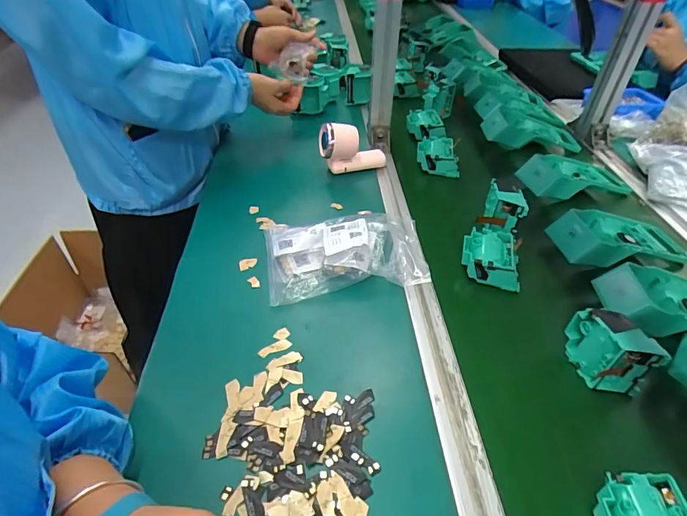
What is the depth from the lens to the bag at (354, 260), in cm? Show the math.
Opposite edges: (267, 270), (419, 247)
Physical span parallel to the image plane ≈ 21.0 cm
Apparent span = sqrt((419 - 267)^2 + (270 - 247)^2) = 154 px
Focal length ≈ 420 px
Distance = focal length * physical span / apparent span = 420 * 21.0 / 154 = 57.3 cm
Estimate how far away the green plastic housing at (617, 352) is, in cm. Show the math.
Opposite edges: (573, 314), (639, 380)
Physical span parallel to the image plane ≈ 9.9 cm
Apparent span = sqrt((639 - 573)^2 + (380 - 314)^2) = 93 px
Distance = focal length * physical span / apparent span = 420 * 9.9 / 93 = 44.7 cm
